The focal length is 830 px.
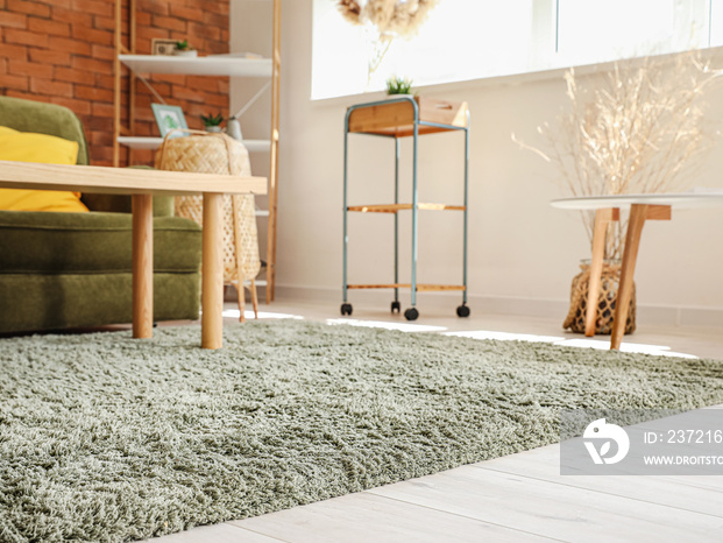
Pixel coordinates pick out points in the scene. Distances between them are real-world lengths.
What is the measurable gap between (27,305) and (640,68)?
2.30m

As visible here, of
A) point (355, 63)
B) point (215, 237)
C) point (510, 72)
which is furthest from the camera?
point (355, 63)

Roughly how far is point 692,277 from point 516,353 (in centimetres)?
147

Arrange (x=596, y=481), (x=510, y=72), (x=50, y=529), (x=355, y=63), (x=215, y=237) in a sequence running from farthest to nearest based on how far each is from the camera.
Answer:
(x=355, y=63) → (x=510, y=72) → (x=215, y=237) → (x=596, y=481) → (x=50, y=529)

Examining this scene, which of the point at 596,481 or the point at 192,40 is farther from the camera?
the point at 192,40

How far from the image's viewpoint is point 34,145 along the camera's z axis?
120 inches

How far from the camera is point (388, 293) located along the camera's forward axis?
4283 mm

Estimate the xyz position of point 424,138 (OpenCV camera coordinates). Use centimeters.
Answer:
(32, -67, 419)

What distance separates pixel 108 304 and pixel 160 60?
199cm

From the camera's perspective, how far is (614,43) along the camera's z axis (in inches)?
141

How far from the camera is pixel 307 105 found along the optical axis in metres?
4.72

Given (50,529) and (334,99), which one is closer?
(50,529)

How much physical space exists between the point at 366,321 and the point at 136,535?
101 inches

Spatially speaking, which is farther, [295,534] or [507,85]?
[507,85]

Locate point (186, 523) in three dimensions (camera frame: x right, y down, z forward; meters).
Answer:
(-0.18, 0.26, 0.86)

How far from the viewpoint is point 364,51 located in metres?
4.59

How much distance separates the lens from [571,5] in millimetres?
3705

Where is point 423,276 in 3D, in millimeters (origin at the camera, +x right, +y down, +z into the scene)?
(311, 26, 4187)

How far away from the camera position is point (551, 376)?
5.72 feet

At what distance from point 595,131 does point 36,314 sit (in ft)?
6.59

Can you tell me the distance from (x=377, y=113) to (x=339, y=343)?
1690 millimetres

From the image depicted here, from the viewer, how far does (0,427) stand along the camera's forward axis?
4.05 ft

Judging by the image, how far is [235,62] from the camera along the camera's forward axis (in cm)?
441
